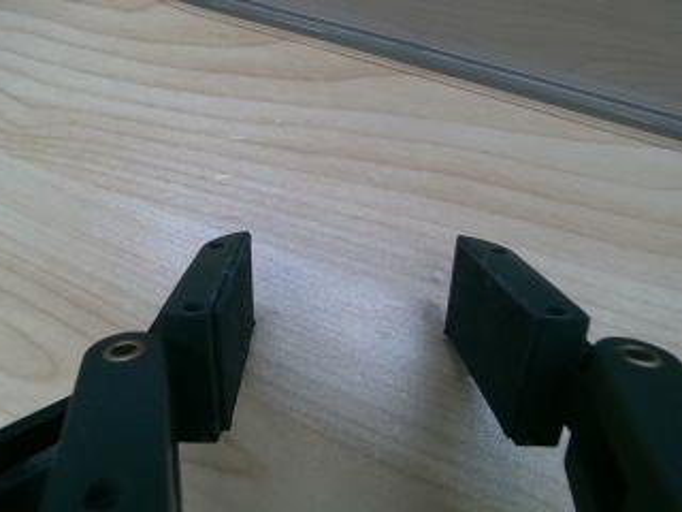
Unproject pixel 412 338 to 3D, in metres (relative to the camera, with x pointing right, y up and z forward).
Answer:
(0.017, -0.020, 0.113)

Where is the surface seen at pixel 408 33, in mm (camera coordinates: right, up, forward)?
(23, 78, 164)

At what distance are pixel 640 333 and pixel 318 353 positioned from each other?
3.14 inches

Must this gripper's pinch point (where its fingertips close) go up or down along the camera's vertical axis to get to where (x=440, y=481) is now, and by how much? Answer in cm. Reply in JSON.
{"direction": "down", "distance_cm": 4.0}

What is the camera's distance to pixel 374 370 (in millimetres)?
108

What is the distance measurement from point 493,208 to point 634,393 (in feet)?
0.27

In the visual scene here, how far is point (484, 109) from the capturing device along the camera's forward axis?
15.1cm

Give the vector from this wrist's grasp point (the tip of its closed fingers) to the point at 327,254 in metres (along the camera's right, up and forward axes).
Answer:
(-0.006, 0.007, 0.009)

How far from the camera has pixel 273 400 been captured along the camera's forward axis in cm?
10.3

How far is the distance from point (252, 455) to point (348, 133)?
9.4 centimetres

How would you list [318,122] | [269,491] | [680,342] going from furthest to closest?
[318,122]
[680,342]
[269,491]

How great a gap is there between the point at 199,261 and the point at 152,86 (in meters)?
0.09

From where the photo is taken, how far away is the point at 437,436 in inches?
4.01

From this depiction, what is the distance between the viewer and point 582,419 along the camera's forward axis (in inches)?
2.63

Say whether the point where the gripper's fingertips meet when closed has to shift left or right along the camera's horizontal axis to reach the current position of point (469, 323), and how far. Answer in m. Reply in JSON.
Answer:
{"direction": "right", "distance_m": 0.022}

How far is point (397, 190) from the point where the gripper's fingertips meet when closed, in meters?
0.04

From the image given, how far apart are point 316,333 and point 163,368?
2.11 inches

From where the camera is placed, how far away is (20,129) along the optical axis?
135mm

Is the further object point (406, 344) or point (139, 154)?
point (139, 154)

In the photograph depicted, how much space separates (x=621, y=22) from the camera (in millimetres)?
174

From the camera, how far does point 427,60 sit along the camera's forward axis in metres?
0.16

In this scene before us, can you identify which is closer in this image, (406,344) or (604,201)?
(406,344)

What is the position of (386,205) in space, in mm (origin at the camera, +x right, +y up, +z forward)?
(13, 14, 131)

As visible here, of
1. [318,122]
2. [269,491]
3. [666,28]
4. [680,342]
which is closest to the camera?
[269,491]

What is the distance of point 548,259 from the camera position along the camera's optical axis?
12.6 centimetres

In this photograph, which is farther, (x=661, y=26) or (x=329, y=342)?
(x=661, y=26)

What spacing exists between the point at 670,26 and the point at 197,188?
17.9 centimetres
